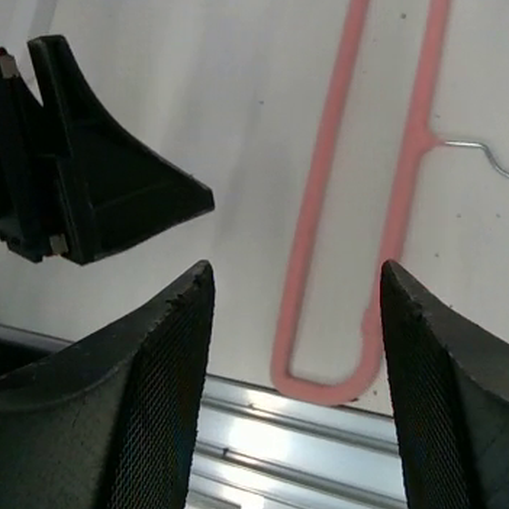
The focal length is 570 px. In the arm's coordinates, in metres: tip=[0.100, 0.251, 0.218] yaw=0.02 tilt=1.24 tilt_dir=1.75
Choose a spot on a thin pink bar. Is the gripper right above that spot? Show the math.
Thin pink bar: pixel (421, 141)
Where the gripper would land: (452, 339)
Gap right in the picture ≈ -0.010 m
Gap up in the picture ≈ 0.124 m
Picture right, in the arm's axes = (cos(yaw), sin(yaw)) = (cos(0.02), sin(0.02)) = (1.000, 0.020)
Picture up, in the arm's axes = (-sin(yaw), cos(yaw)) = (-0.020, 1.000)
Move = gap right × picture right + gap up × picture up = -0.010 × (1.000, 0.020) + 0.124 × (-0.020, 1.000) = (-0.012, 0.124) m
New position = tip + move = (0.100, 0.251) + (-0.012, 0.124) = (0.088, 0.375) m
Distance to move = √((-0.012)² + 0.124²) = 0.125 m
Lined up (within 0.02 m)? 0.125 ≥ 0.02, so no
